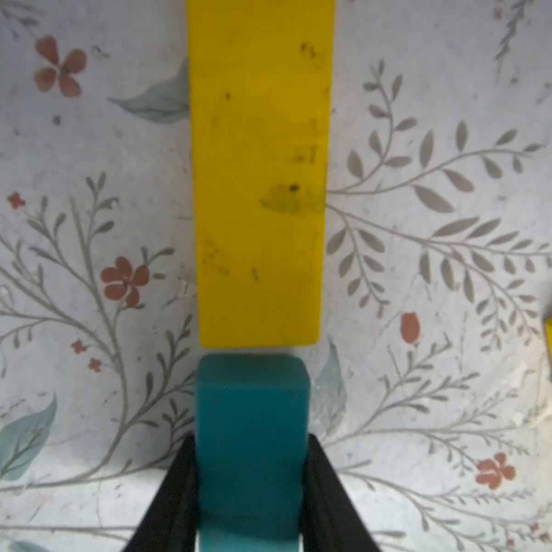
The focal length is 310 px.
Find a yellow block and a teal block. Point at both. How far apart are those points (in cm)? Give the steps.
Yellow block: at (260, 44), depth ~ 6.1 cm
Teal block: at (253, 389), depth ~ 7.4 cm
Difference across the image ~ 6.8 cm
Depth difference = 7.4 - 6.1 = 1.3 cm
Distance = sqrt(difference across the image**2 + depth difference**2) = sqrt(6.8**2 + 1.3**2) = 6.9 cm
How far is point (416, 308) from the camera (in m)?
0.090
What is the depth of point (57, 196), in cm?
7.7
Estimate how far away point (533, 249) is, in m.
0.088
